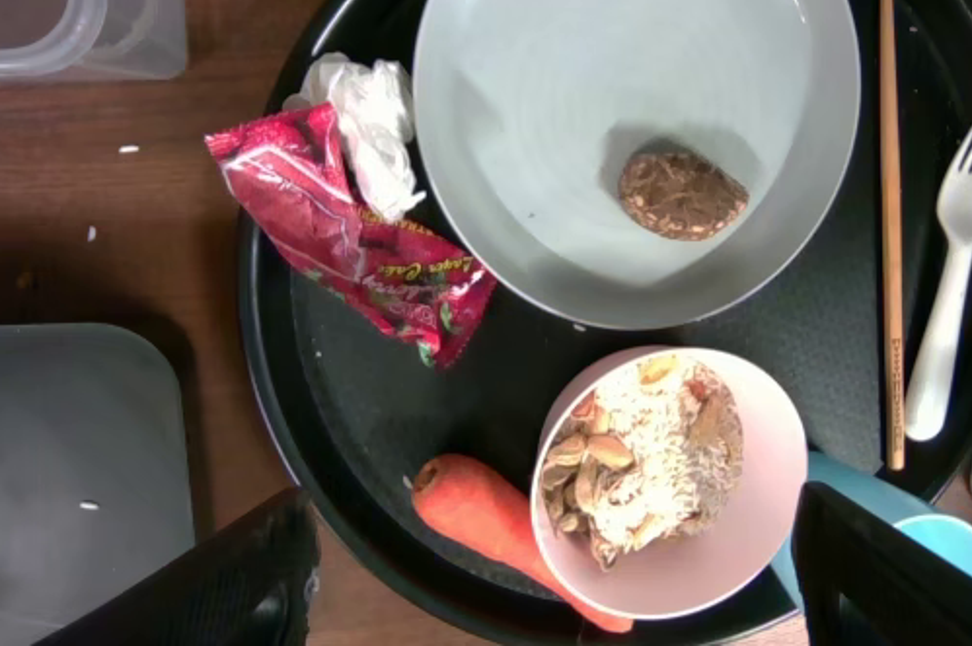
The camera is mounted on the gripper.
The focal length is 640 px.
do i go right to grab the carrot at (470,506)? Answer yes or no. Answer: no
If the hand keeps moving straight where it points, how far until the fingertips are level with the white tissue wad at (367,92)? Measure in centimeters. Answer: Approx. 15.8 cm.
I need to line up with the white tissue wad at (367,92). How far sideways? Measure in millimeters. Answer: For the white tissue wad at (367,92): 68 mm to the left.
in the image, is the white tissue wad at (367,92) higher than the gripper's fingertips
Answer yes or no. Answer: Yes.
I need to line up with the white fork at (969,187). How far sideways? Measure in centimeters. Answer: About 19.7 cm to the right, I think.
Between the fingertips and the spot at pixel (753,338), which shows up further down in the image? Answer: The fingertips are further down in the image.
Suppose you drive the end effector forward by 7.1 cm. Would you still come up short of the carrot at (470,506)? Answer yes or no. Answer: yes
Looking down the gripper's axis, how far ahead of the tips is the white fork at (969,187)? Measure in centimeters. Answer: 22.5 cm or so.
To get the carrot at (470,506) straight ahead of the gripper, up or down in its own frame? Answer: For pointing at the carrot at (470,506), the required vertical shift in the gripper's own frame is down.
